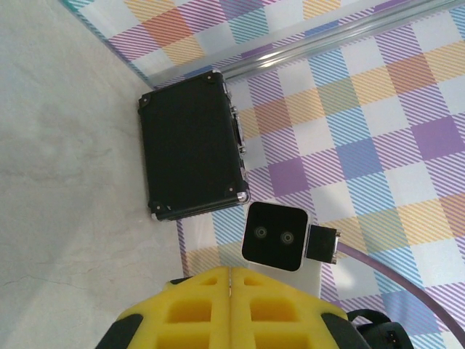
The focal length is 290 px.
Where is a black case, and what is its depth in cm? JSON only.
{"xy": [194, 148], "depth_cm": 59.4}
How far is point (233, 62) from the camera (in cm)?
80.9
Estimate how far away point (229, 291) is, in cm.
7.3
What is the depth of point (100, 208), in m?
0.47
